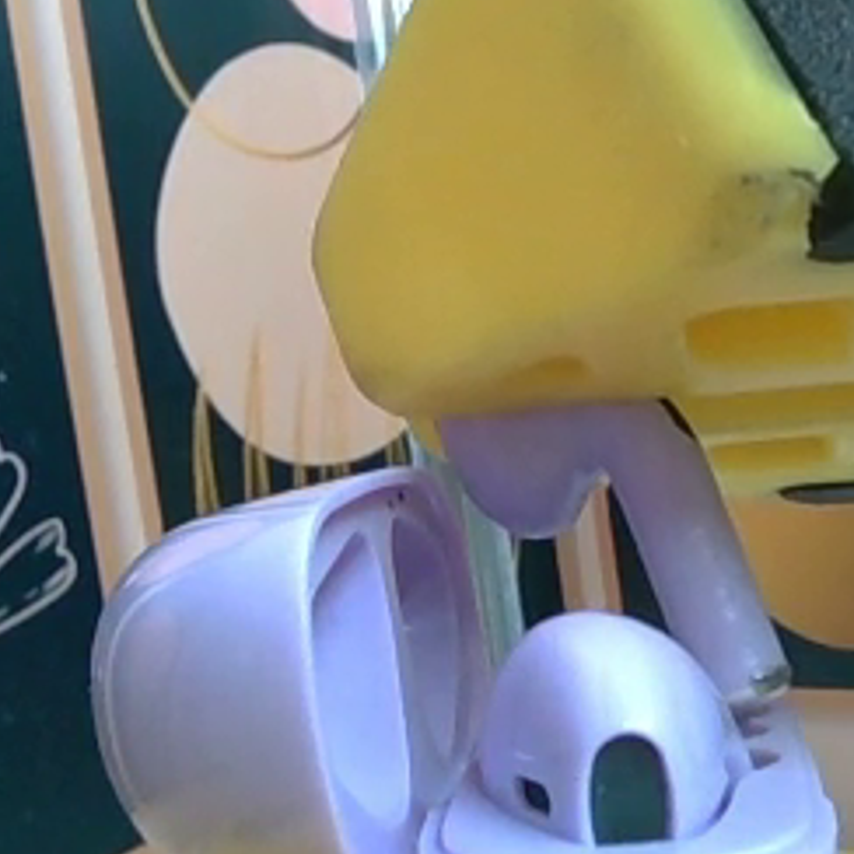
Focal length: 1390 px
### To drag the purple stemmed earbud at pixel [610, 754] toward the middle of the image, which side of it do you hold, right or left?
left

### If this photo were flipped horizontally, which side would the purple stemmed earbud at pixel [610, 754] be on, left or right?
left

